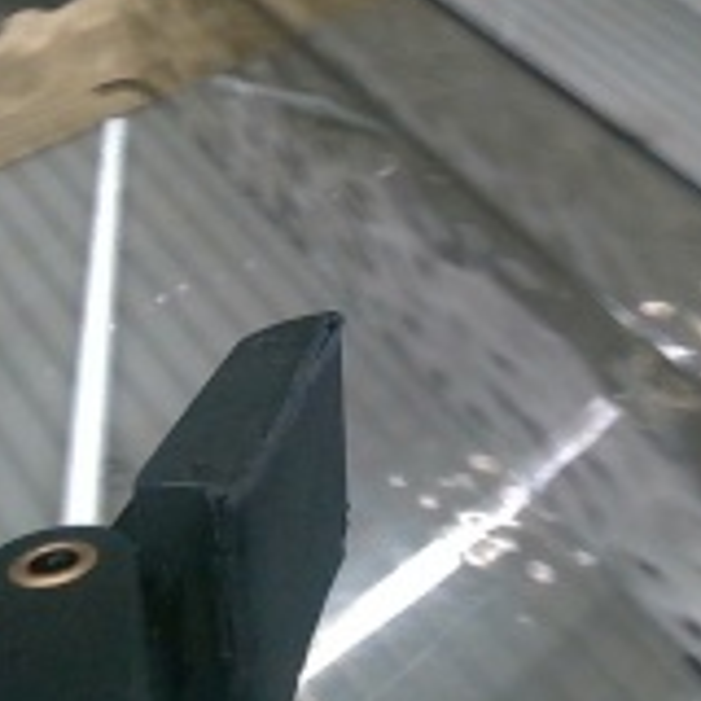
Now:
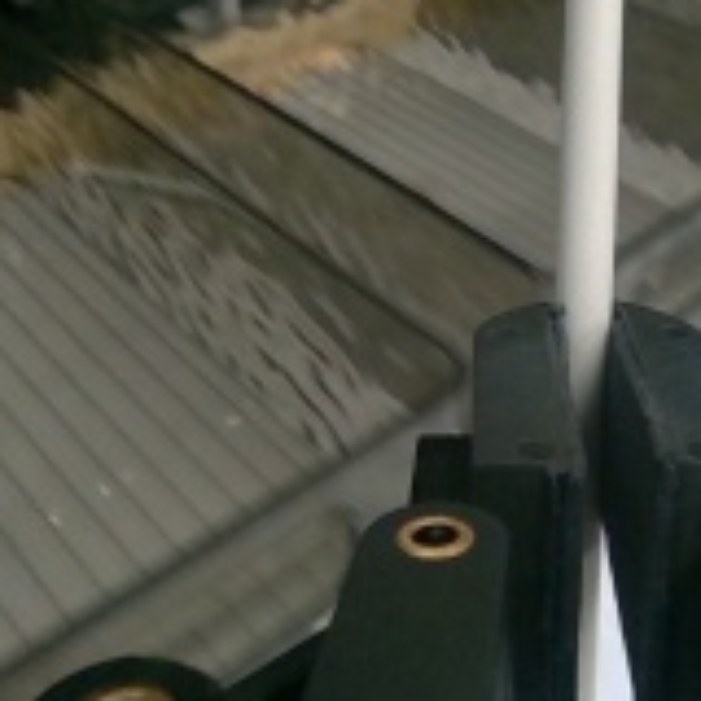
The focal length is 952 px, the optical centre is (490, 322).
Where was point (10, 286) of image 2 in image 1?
[152, 245]
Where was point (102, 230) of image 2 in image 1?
[264, 178]
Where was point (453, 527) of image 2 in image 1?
on the gripper
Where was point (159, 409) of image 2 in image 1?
[351, 435]
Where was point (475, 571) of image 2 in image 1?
on the gripper
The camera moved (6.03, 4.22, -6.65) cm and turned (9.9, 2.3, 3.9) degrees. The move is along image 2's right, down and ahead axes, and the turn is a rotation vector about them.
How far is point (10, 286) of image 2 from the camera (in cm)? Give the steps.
In image 1: (152, 245)
Lens distortion: small
Corrected for the turn = (152, 245) rotated by (-9.9, -2.3, -3.9) degrees = (108, 435)
Disparity in y = 435 - 286 = 149 px
Pixels from centre = 435 - 322 = 113 px
Depth = (focal length * move down - pixels from centre * move ahead) / disparity = (952 * 4.22 - 113 * (-6.65)) / 149 = (4017.44 - (-751.45)) / 149 = 4768.89 / 149 = 32.0 cm
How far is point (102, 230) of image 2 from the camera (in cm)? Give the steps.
In image 1: (264, 178)
Lens distortion: small
Corrected for the turn = (264, 178) rotated by (-9.9, -2.3, -3.9) degrees = (222, 360)
Disparity in y = 360 - 230 = 130 px
Pixels from centre = 360 - 322 = 38 px
Depth = (focal length * move down - pixels from centre * move ahead) / disparity = (952 * 4.22 - 38 * (-6.65)) / 130 = (4017.44 - (-252.7)) / 130 = 4270.14 / 130 = 32.8 cm
